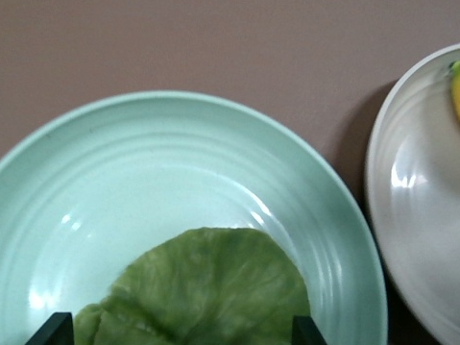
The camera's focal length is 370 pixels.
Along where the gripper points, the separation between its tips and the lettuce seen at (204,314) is 0.012 m.
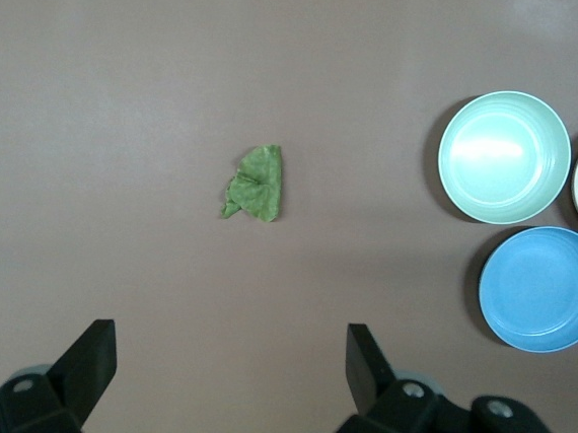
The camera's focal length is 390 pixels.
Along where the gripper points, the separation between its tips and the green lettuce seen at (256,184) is 0.427 m.
